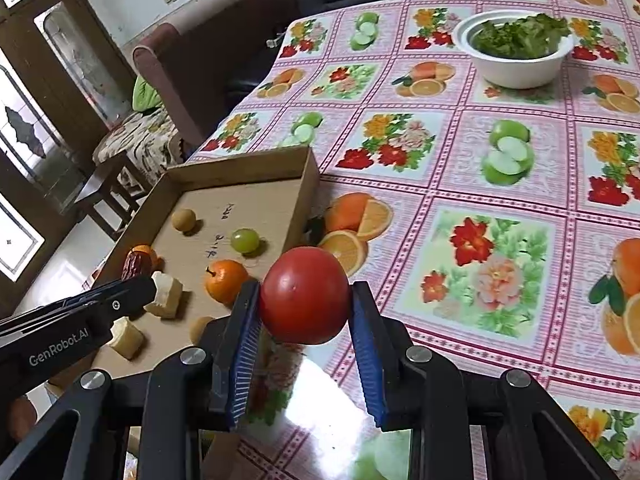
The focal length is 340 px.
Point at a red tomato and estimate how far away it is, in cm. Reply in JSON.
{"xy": [304, 290], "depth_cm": 10.5}
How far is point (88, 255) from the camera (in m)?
2.170
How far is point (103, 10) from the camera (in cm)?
257.0
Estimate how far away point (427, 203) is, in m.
0.270
